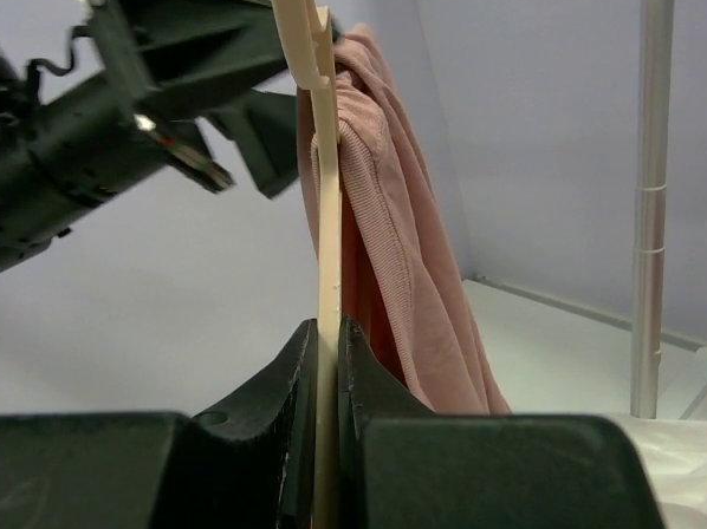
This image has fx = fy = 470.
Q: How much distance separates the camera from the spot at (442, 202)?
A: Around 0.963 meters
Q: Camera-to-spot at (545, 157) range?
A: Around 0.757 meters
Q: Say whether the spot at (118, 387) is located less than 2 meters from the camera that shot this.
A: Yes
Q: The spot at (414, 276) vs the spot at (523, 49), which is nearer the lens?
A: The spot at (414, 276)
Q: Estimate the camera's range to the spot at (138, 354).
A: Around 0.712 meters
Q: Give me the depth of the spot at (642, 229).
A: Around 0.394 meters
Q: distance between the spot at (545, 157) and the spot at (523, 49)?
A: Around 0.170 meters
